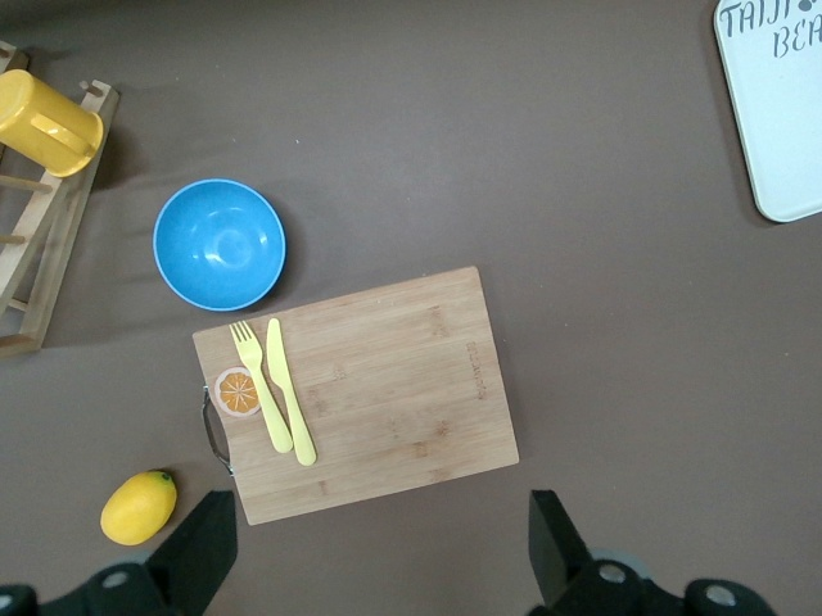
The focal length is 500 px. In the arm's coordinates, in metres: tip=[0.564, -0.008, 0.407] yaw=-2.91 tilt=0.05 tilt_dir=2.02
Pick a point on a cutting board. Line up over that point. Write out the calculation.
Cutting board: at (398, 379)
Going straight down, the gripper lands at: (402, 319)
Error right in the picture ≈ -0.005 m
Error up in the picture ≈ -0.069 m
Picture right, in the arm's axes = (cos(yaw), sin(yaw)) = (cos(-2.91), sin(-2.91)) = (-0.973, -0.230)
Picture up, in the arm's axes = (-sin(yaw), cos(yaw)) = (0.230, -0.973)
Move = error right · picture right + error up · picture up = -0.005 · (-0.973, -0.230) + (-0.069) · (0.230, -0.973) = (-0.011, 0.068) m
Target = tip + move = (0.564, -0.008) + (-0.011, 0.068) = (0.553, 0.060) m
Distance to move = √((-0.011)² + 0.068²) = 0.069 m
Lined up before the move (within 0.02 m)? 0.069 ≥ 0.02, so no
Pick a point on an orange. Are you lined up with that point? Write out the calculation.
Orange: at (235, 394)
Going straight down, the gripper lands at: (402, 319)
Error right in the picture ≈ -0.190 m
Error up in the picture ≈ -0.081 m
Picture right, in the arm's axes = (cos(yaw), sin(yaw)) = (cos(-2.91), sin(-2.91)) = (-0.973, -0.230)
Picture up, in the arm's axes = (-sin(yaw), cos(yaw)) = (0.230, -0.973)
Move = error right · picture right + error up · picture up = -0.190 · (-0.973, -0.230) + (-0.081) · (0.230, -0.973) = (0.166, 0.123) m
Target = tip + move = (0.564, -0.008) + (0.166, 0.123) = (0.730, 0.115) m
Distance to move = √(0.166² + 0.123²) = 0.207 m
Lined up (within 0.02 m)? 0.207 ≥ 0.02, so no
